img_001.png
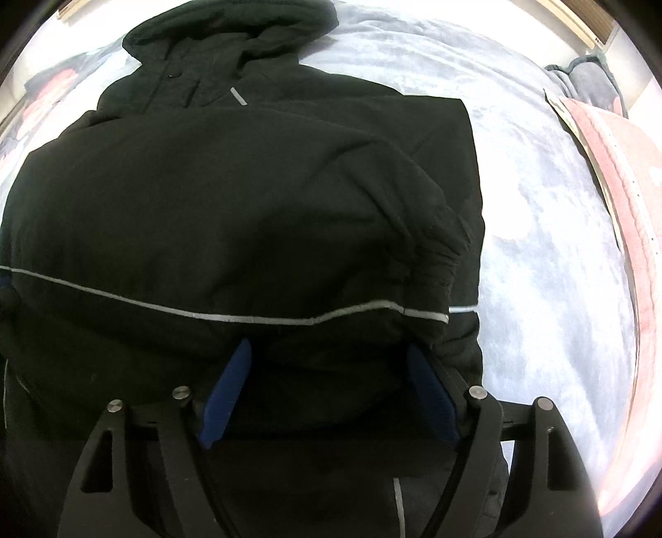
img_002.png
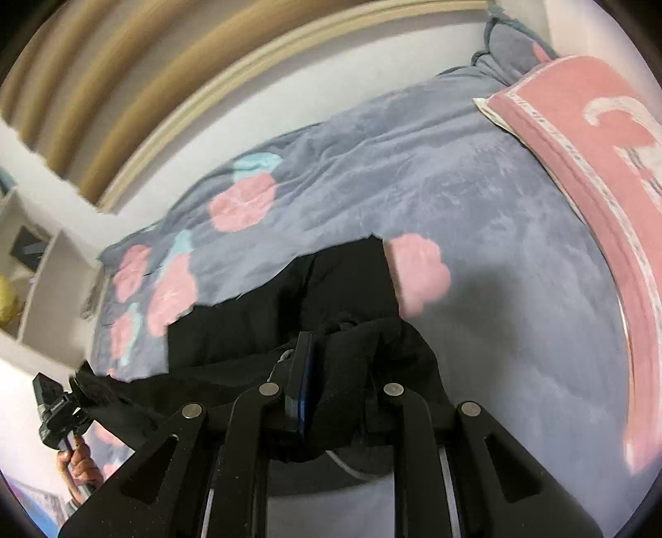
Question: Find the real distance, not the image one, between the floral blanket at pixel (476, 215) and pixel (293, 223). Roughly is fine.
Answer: Roughly 33 centimetres

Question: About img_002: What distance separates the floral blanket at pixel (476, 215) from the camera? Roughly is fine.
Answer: Roughly 33 centimetres

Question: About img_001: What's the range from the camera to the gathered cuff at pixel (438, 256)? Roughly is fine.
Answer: Roughly 11 centimetres

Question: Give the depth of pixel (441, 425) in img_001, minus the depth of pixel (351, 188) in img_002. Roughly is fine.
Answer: -39 centimetres

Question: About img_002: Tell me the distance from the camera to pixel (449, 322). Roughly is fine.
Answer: Roughly 30 centimetres

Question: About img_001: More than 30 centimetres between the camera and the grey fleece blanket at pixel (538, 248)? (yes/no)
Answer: No

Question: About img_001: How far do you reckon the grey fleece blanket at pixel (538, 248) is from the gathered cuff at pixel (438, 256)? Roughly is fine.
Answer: Roughly 15 centimetres

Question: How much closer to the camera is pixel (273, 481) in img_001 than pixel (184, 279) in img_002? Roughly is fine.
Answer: 49 centimetres

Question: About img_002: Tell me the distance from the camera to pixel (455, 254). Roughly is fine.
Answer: Roughly 33 centimetres

